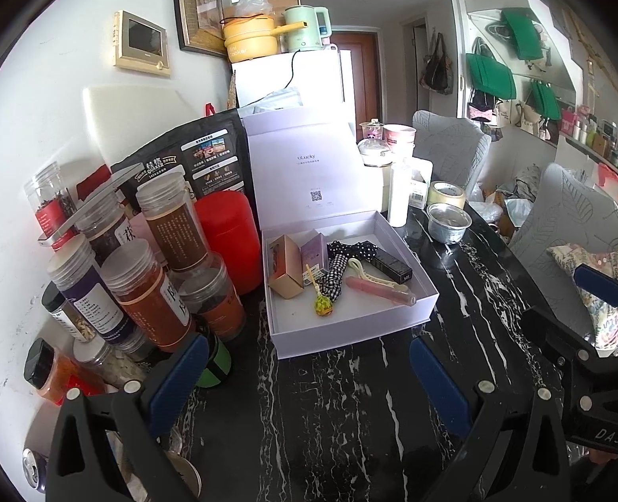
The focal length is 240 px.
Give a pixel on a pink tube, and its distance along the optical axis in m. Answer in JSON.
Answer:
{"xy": [381, 290], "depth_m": 0.308}

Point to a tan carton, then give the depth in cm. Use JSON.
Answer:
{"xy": [282, 267], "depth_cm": 35.1}

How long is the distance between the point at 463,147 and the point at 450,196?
276 millimetres

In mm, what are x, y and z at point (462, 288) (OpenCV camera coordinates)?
(261, 60, 350)

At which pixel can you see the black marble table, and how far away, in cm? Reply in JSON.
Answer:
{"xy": [347, 411], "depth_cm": 23.2}

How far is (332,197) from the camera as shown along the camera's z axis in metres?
0.445

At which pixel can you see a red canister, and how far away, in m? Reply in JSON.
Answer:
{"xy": [228, 241], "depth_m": 0.320}

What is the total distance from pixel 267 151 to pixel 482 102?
1.936 metres

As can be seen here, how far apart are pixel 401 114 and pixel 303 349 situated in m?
3.484

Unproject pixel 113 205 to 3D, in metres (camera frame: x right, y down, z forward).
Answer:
(-0.199, -0.050, 0.187)

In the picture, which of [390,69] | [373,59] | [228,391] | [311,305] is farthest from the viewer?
[373,59]

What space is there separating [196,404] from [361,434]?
0.209 meters

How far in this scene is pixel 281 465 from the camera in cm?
18.6

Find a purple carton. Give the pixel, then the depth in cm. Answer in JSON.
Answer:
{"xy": [315, 253], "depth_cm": 39.9}

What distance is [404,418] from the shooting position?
214 mm

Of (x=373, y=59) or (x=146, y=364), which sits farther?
(x=373, y=59)

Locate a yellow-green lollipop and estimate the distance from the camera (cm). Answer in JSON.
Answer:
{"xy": [323, 305], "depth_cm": 32.7}

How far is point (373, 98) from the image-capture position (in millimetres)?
3262

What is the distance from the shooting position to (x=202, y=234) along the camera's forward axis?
0.873 ft

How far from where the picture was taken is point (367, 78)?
304.4cm

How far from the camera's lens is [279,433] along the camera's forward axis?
0.217 metres

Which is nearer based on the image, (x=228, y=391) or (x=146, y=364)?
(x=146, y=364)

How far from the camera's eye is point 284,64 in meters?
0.786
